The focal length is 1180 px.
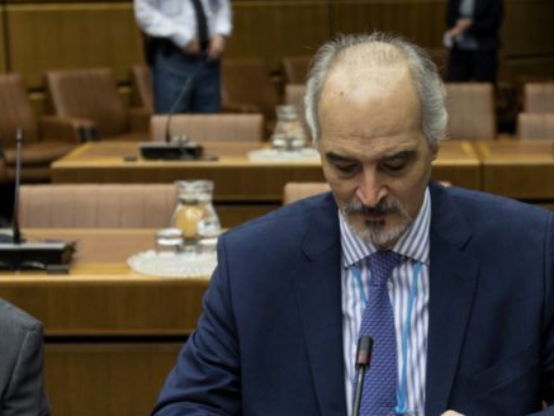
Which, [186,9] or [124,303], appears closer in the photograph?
[124,303]

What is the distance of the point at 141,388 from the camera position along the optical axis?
330cm

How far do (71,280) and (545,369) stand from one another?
1.59 metres

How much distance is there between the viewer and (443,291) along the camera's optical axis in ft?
6.30

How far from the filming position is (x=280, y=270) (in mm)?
1961

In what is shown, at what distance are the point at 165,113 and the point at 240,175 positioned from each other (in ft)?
8.25

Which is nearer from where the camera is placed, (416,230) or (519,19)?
(416,230)

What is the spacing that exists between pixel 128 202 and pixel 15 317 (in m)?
1.78

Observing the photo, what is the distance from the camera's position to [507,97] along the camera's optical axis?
9.85 m

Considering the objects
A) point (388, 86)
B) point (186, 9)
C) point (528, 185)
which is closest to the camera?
point (388, 86)

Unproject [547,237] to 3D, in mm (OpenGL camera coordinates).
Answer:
(454, -49, -1962)

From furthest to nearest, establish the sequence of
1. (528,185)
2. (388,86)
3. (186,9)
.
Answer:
(186,9) → (528,185) → (388,86)

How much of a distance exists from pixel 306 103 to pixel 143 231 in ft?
6.31

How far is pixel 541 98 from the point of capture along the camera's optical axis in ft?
22.0

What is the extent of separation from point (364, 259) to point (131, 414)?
4.94 feet

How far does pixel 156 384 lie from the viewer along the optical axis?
10.8 feet

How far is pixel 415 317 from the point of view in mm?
1955

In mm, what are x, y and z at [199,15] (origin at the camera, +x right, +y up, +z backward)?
(-460, 1164, -7438)

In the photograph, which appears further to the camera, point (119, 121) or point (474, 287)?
point (119, 121)

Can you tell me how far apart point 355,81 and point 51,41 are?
22.4ft

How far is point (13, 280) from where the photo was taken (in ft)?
10.5

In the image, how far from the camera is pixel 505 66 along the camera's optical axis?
35.7 feet

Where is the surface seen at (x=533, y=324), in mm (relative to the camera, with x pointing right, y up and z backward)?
(422, -190, -1920)
